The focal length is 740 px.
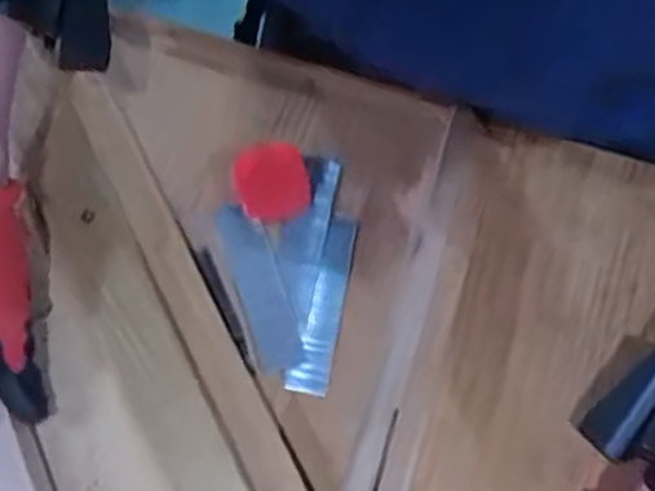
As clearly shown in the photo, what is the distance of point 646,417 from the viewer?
41.5cm

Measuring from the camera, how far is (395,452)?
416 mm

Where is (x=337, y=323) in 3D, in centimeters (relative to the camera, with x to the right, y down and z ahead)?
(0.6, 5.0, 47.3)

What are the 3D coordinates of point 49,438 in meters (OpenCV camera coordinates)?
(-0.161, 0.112, 0.420)

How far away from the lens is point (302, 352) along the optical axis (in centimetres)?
46.6

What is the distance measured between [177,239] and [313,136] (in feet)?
0.392

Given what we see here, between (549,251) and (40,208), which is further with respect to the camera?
(549,251)

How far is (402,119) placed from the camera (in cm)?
51.8

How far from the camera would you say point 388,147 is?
20.18 inches

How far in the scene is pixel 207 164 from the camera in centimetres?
49.7

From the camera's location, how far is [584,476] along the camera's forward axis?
456 millimetres

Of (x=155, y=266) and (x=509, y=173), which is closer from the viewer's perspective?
(x=155, y=266)

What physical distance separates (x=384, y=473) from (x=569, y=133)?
274 mm

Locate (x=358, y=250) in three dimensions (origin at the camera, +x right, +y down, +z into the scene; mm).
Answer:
(21, 3, 492)

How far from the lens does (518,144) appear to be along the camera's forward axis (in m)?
0.518

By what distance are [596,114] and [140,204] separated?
1.016 feet

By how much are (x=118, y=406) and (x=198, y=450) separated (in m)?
0.055

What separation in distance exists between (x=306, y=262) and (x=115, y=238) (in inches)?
4.87

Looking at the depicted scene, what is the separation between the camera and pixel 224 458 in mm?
424

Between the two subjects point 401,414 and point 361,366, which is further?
point 361,366

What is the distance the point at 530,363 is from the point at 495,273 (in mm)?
62
